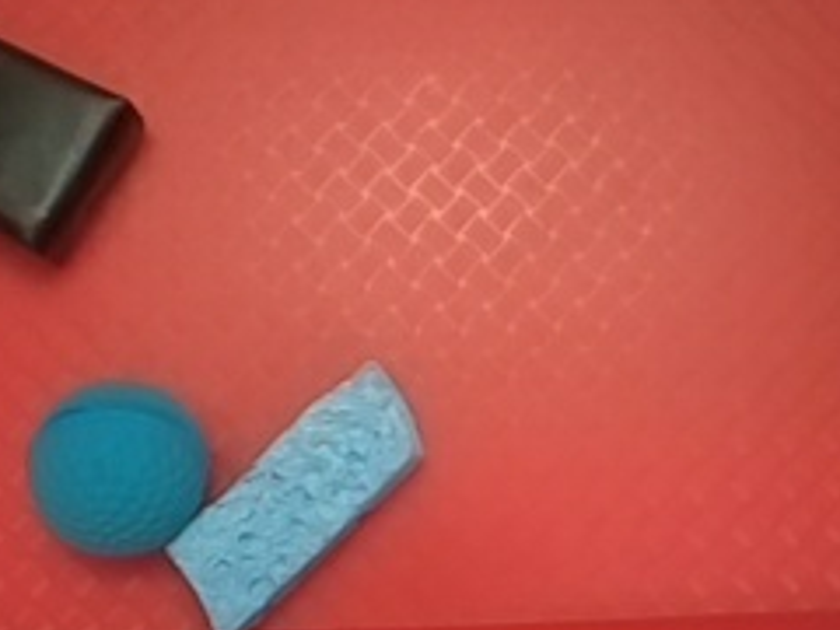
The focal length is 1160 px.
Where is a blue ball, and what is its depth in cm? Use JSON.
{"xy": [120, 467], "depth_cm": 26.2}
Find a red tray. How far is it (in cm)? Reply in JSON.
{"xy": [544, 159], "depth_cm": 28.6}
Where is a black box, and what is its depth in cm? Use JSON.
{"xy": [8, 138], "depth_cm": 25.8}
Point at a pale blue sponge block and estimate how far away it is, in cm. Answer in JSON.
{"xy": [299, 495], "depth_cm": 26.1}
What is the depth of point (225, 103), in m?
0.285
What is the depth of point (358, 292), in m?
0.284
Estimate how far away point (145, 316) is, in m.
0.282
